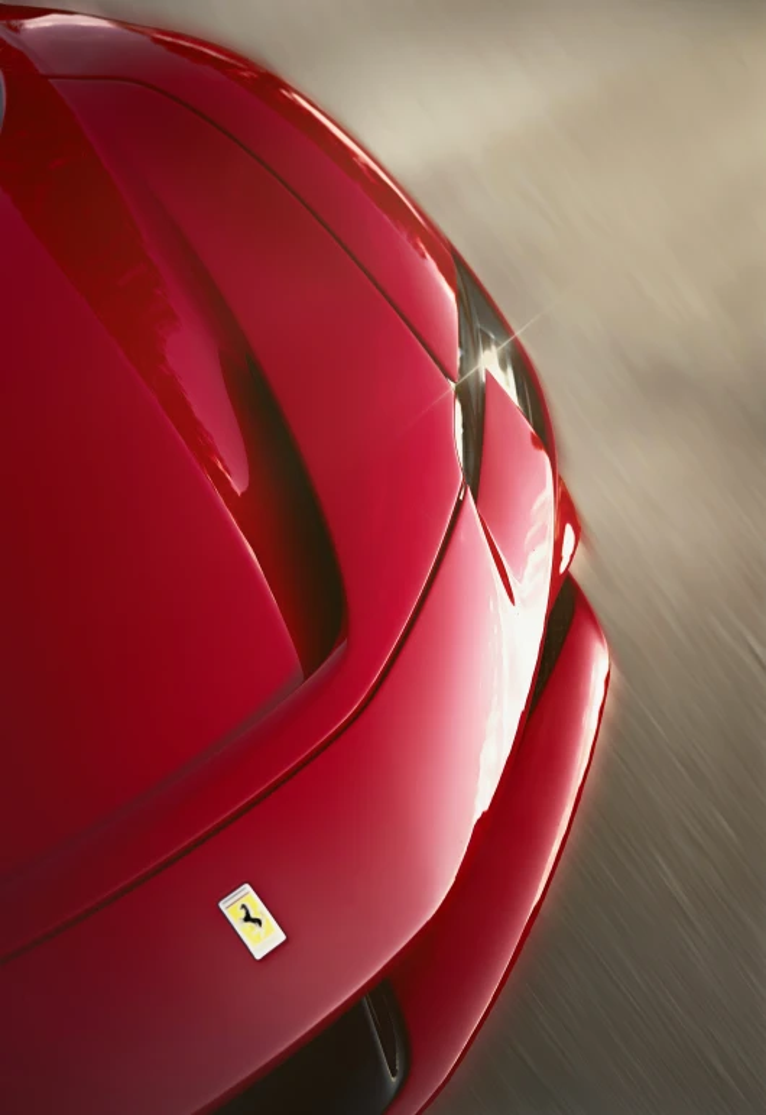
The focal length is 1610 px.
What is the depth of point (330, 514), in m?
1.995
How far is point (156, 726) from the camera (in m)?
1.864
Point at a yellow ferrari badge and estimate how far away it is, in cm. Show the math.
Pixel: (252, 921)
Opposite edges: (231, 893), (272, 949)
Apparent size = √((272 - 231)² + (949 - 893)²) = 69 px
Actual size ≈ 8.0 cm
Distance from the camera = focal length × actual size / apparent size = 1610 × 8.0 / 69 = 186.7 cm
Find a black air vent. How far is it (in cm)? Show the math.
Pixel: (555, 637)
Opposite edges: (531, 710), (571, 579)
Apparent size = √((571 - 531)² + (710 - 579)²) = 137 px
Actual size ≈ 19.5 cm
Distance from the camera = focal length × actual size / apparent size = 1610 × 19.5 / 137 = 229.2 cm
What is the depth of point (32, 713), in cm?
184.1
